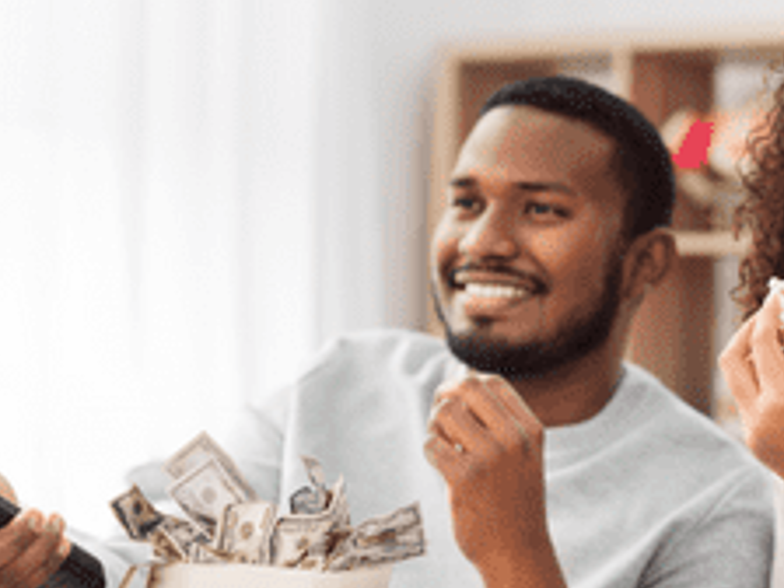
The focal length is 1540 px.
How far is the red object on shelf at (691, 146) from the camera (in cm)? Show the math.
Edge pixels: (701, 116), (691, 170)
Physical size: about 10.7 cm
Size in the image = sqrt((701 - 691)^2 + (170 - 116)^2) = 55 px
Depth = focal length * physical size / size in the image = 1540 * 10.7 / 55 = 299.6 cm
